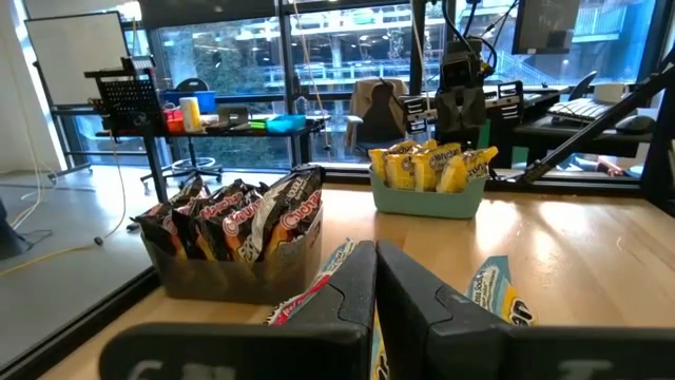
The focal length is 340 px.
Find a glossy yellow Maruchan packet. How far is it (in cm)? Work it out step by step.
Pixel: (465, 169)
Edges: (457, 155), (473, 179)
Apparent size = √((473 - 457)² + (179 - 155)²) = 29 px
Physical size ≈ 4.7 cm
Depth = focal length · physical size / apparent size = 340 · 4.7 / 29 = 55.1 cm
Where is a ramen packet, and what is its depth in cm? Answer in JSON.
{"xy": [158, 227], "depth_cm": 38.7}
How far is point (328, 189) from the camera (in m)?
0.778
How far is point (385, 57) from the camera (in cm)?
333.8
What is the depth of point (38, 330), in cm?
156.2
